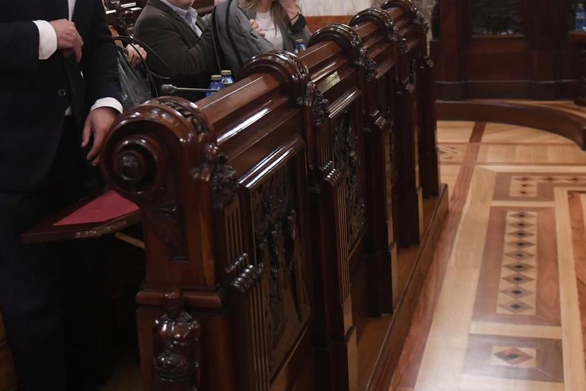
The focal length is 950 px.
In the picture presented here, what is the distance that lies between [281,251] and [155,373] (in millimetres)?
441

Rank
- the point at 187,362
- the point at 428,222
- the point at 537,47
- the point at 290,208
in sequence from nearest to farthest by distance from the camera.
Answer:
the point at 187,362 → the point at 290,208 → the point at 428,222 → the point at 537,47

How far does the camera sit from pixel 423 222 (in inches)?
148

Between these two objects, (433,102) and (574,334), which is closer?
(574,334)

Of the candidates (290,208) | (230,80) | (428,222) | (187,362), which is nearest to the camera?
(187,362)

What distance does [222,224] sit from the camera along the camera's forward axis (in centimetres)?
159

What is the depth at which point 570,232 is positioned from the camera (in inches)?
153

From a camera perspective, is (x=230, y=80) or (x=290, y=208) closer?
(x=290, y=208)

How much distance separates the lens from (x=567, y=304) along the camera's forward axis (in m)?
3.19

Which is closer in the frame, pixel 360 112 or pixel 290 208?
pixel 290 208

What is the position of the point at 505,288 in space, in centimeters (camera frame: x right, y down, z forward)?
(74, 32, 335)

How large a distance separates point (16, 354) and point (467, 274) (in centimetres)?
185

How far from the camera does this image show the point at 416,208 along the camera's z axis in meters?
3.46

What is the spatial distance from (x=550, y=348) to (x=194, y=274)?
1623 millimetres

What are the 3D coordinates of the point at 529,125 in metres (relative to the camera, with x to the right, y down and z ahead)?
(1.45, -0.43, 5.83)

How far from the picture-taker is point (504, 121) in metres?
5.97

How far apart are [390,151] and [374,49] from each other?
0.34 meters

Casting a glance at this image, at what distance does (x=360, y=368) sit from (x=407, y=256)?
92 cm

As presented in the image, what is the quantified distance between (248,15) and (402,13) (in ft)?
2.14

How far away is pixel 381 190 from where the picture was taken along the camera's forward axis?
9.32 feet

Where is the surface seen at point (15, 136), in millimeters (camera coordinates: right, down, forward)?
(-585, -124, 1979)

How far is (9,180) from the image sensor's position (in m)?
1.98

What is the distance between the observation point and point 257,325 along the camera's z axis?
67.5 inches
